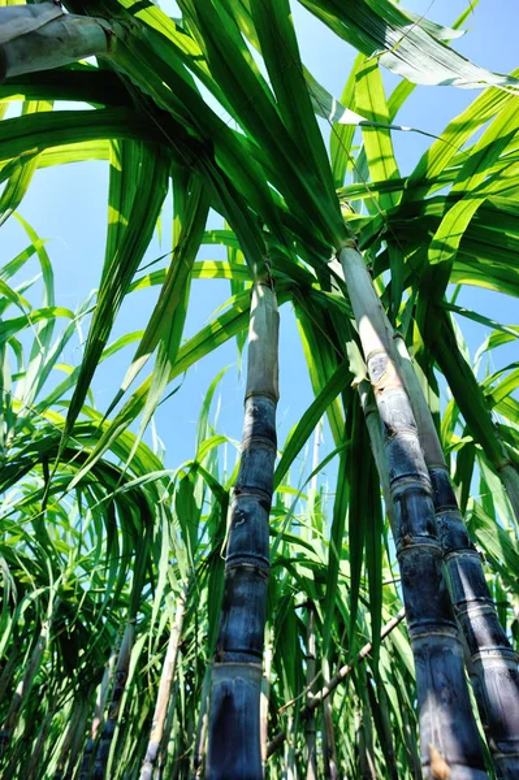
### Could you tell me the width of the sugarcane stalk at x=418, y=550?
Around 1.4 inches across.

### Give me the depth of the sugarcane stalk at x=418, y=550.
Looks like 23.7 inches.

